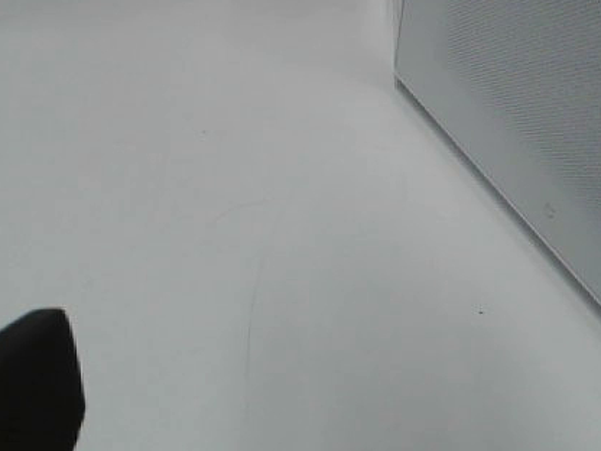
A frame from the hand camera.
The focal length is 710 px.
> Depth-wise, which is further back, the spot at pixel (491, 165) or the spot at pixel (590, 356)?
the spot at pixel (491, 165)
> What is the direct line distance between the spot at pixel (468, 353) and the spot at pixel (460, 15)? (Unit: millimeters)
approximately 204 mm
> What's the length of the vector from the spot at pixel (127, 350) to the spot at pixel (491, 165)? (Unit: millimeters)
approximately 254 mm
